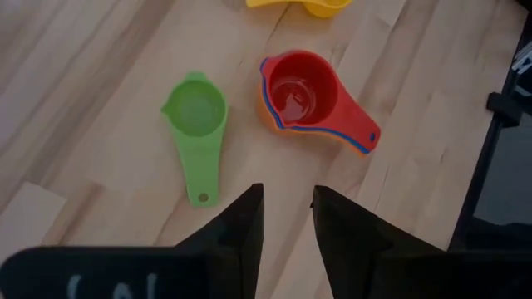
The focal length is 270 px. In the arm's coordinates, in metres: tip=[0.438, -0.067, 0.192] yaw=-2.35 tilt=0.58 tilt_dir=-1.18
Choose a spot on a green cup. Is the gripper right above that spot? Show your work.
Green cup: pixel (198, 116)
Going straight down, the gripper lands at: (233, 201)
Offset right in the image ≈ -0.041 m
Offset up in the image ≈ 0.086 m
Image right, in the arm's axes = (cos(yaw), sin(yaw)) = (cos(-2.35), sin(-2.35)) = (-0.703, -0.711)
Image up, in the arm's axes = (-sin(yaw), cos(yaw)) = (0.711, -0.703)
Move = offset right × image right + offset up × image up = -0.041 × (-0.703, -0.711) + 0.086 × (0.711, -0.703) = (0.090, -0.031) m
Goal = tip + move = (0.438, -0.067) + (0.090, -0.031) = (0.528, -0.098) m
Distance to move = √(0.090² + (-0.031)²) = 0.095 m
Lined up (within 0.02 m)? 0.095 ≥ 0.02, so no
